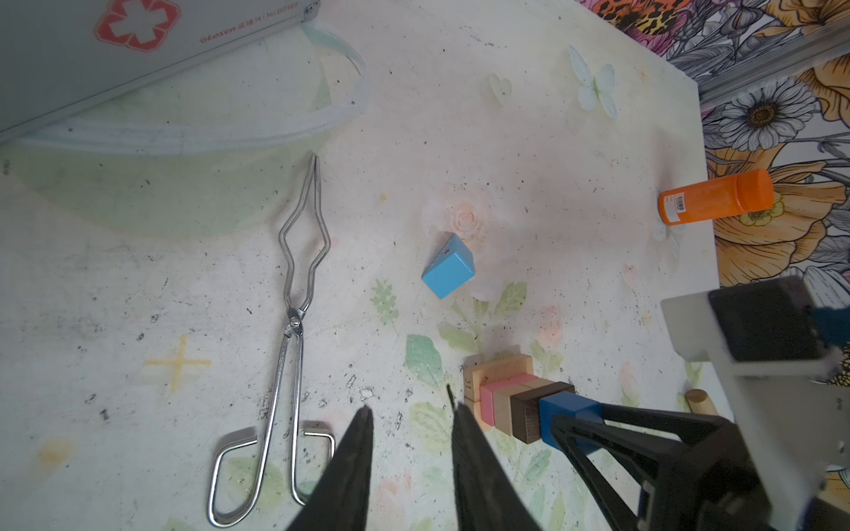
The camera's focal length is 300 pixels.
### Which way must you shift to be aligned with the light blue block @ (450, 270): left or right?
Right.

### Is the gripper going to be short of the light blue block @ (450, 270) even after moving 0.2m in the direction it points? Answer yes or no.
No.

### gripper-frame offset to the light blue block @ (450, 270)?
Right by 0.033m / down by 0.039m / forward by 0.165m.

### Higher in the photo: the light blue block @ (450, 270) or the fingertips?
The light blue block @ (450, 270).

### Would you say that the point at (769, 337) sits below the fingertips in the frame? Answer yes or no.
No.

